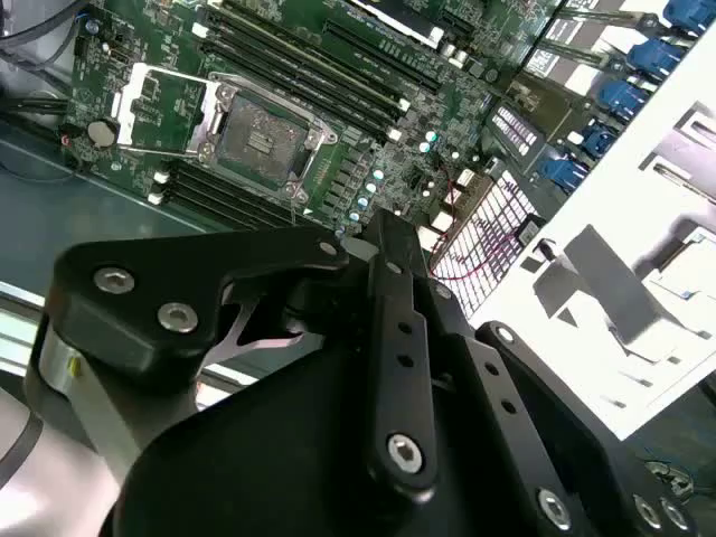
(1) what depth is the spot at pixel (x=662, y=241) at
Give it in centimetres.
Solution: 39.0 centimetres.
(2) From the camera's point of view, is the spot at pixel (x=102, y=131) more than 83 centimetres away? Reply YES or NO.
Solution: NO.
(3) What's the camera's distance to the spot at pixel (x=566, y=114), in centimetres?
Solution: 22.2 centimetres.
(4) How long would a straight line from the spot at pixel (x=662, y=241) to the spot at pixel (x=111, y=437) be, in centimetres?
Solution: 44.9 centimetres.
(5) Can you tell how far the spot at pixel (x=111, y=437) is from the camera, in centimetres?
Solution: 6.9 centimetres.
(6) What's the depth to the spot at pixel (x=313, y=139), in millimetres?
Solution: 336 millimetres.
